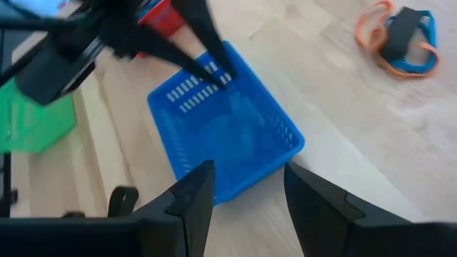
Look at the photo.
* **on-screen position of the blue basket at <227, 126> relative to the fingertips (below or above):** above
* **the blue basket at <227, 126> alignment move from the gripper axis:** 1 cm to the left and 4 cm down
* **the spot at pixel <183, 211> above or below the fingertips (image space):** below
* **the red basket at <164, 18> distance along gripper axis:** 30 cm
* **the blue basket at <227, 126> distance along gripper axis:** 17 cm
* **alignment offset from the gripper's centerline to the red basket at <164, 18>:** 11 cm to the left and 9 cm up
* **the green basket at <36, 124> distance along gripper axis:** 24 cm
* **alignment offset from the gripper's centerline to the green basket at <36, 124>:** 31 cm to the left and 6 cm down
